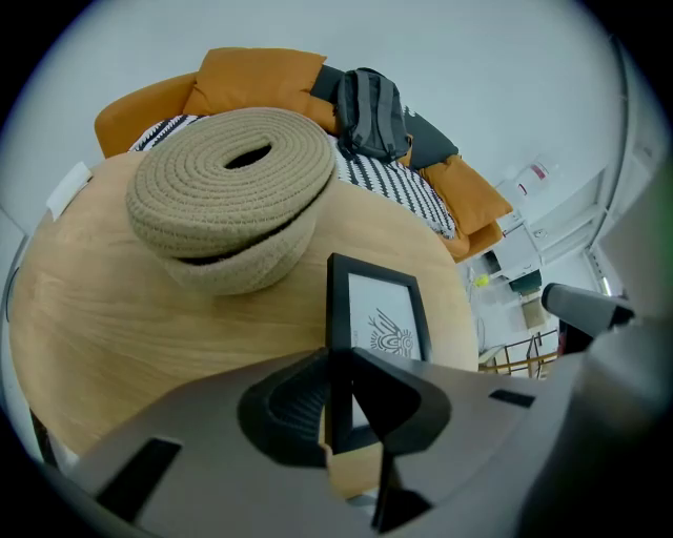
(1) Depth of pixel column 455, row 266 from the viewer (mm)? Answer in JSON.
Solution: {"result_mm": 345}
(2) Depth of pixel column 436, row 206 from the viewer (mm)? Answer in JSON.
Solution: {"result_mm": 659}
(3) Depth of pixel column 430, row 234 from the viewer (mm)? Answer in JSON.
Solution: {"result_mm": 348}
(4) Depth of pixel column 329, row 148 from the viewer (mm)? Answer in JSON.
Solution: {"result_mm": 150}
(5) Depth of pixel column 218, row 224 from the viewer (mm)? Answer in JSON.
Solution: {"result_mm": 73}
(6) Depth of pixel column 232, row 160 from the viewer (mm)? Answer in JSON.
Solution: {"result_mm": 112}
